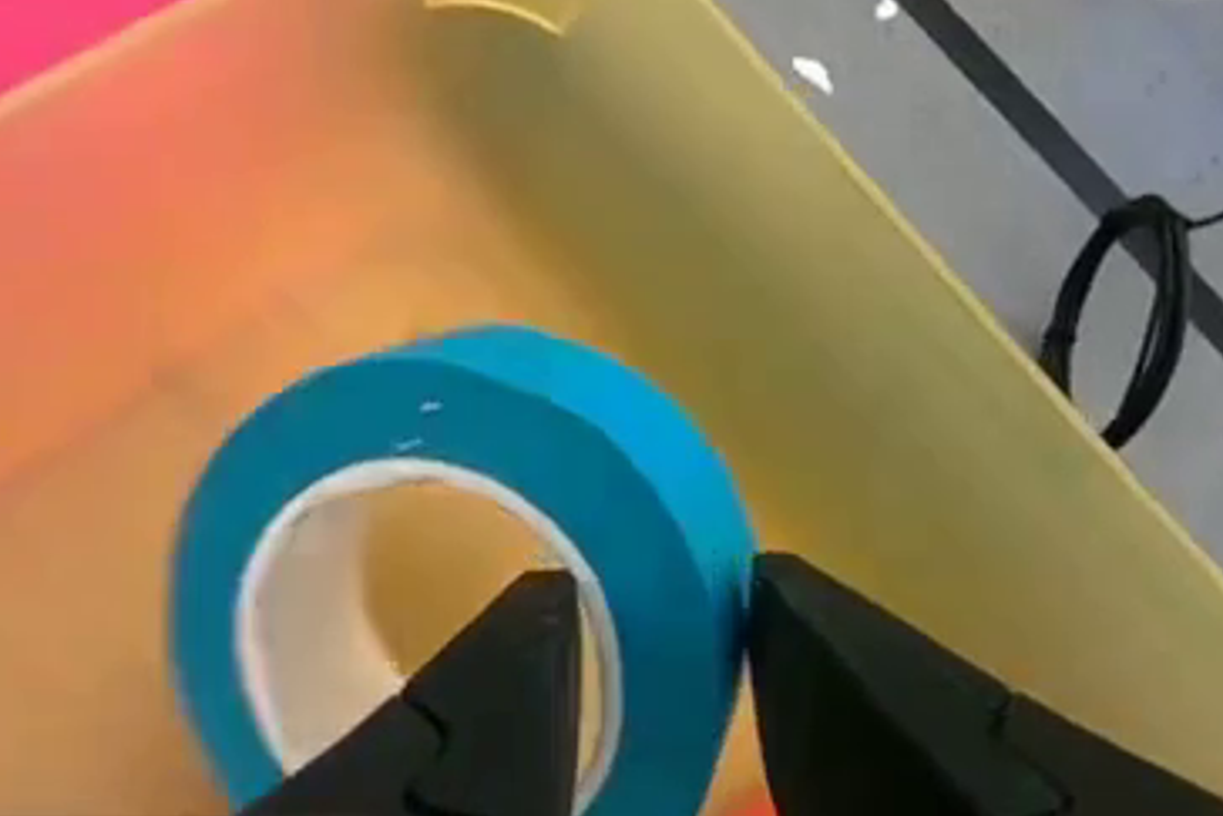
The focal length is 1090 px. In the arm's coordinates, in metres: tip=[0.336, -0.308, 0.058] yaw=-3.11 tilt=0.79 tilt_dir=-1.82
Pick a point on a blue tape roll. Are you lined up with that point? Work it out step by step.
Blue tape roll: pixel (488, 408)
Spot straight below the gripper: (661, 596)
Offset right in the image ≈ -0.020 m
Offset up in the image ≈ 0.016 m
Image right, in the arm's axes = (cos(yaw), sin(yaw)) = (cos(-3.11), sin(-3.11)) = (-1.000, -0.032)
Image up, in the arm's axes = (-sin(yaw), cos(yaw)) = (0.032, -1.000)
Move = offset right * image right + offset up * image up = -0.020 * (-1.000, -0.032) + 0.016 * (0.032, -1.000) = (0.021, -0.015) m
Goal = tip + move = (0.336, -0.308) + (0.021, -0.015) = (0.357, -0.323) m
Distance to move = sqrt(0.021^2 + (-0.015)^2) = 0.026 m
Lined up (within 0.02 m)? 0.026 >= 0.02, so no
